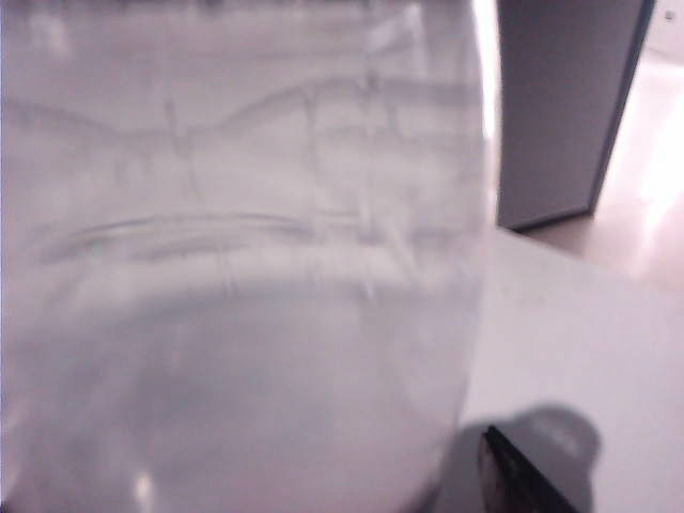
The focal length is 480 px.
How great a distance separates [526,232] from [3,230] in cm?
210.5

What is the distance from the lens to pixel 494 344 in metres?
0.282

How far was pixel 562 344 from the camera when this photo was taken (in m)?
0.284

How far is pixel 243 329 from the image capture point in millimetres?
272

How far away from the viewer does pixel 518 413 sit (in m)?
0.238

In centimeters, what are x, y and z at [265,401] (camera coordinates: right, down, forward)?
(-4.0, 7.1, 23.5)

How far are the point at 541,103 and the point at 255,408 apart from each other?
1806 millimetres

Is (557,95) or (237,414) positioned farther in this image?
(557,95)

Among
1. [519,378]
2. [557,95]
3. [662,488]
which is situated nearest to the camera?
[662,488]

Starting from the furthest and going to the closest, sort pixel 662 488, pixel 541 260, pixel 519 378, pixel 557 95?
pixel 557 95, pixel 541 260, pixel 519 378, pixel 662 488

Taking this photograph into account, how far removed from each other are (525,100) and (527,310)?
159.5cm

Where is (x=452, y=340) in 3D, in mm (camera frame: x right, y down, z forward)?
(61, 50, 284)

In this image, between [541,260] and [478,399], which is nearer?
[478,399]

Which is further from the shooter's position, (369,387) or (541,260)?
(541,260)

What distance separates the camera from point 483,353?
276 millimetres

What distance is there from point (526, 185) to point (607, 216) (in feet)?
2.219

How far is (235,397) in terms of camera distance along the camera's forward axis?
23.7cm

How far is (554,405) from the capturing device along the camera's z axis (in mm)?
243

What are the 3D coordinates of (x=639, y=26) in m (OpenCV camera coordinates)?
(1.099, -0.863, 1.832)

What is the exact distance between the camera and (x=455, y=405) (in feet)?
0.792

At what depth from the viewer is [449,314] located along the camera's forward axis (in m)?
0.302

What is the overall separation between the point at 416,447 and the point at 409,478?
0.053ft

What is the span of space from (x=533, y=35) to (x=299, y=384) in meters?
1.668
